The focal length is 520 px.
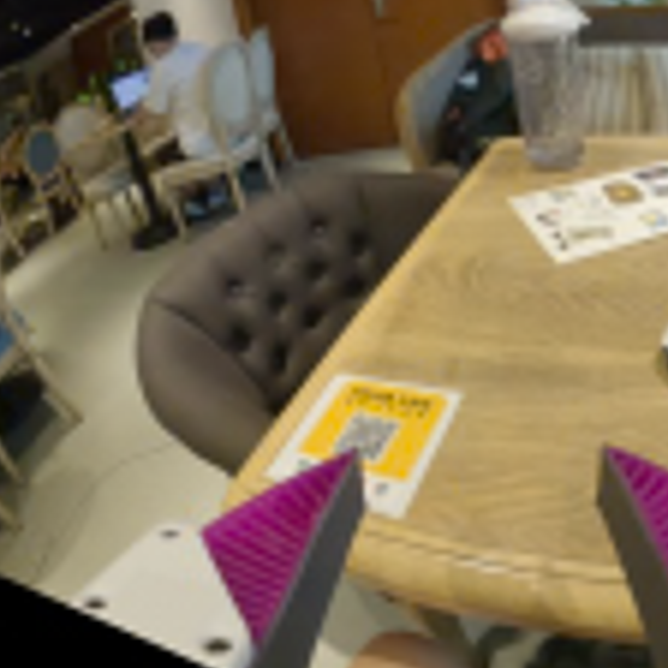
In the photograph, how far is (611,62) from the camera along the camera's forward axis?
119.5cm

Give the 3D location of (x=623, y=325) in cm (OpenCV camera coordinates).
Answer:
(20.5, -0.2, 33.5)

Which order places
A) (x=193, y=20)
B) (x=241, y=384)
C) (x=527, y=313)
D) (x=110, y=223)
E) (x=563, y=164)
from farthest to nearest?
(x=110, y=223) → (x=193, y=20) → (x=241, y=384) → (x=563, y=164) → (x=527, y=313)

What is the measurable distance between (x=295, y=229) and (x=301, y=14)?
2978 millimetres

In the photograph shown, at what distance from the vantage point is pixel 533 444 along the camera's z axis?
0.939 ft

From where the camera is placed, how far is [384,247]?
0.885 m

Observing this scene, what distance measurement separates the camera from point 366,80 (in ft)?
10.442

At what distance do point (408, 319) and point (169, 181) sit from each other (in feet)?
8.254

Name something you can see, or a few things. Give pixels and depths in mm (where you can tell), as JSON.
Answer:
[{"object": "yellow leaflet", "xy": [366, 438]}, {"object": "dark tufted armchair", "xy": [265, 295], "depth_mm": 807}, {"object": "clear pitcher-like container", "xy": [545, 80]}, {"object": "printed sheet", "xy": [623, 205], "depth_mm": 465}]

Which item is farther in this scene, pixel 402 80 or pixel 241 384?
pixel 402 80

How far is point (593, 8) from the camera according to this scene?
1.270 metres

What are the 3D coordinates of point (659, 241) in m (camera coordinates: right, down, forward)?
(0.287, -0.078, 0.396)

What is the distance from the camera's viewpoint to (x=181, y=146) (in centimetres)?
257.3

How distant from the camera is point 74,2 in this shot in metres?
4.997

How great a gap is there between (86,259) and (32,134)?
4.861 ft

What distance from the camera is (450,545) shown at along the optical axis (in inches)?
10.01

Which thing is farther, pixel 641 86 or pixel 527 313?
pixel 641 86

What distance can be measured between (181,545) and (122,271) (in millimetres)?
2910
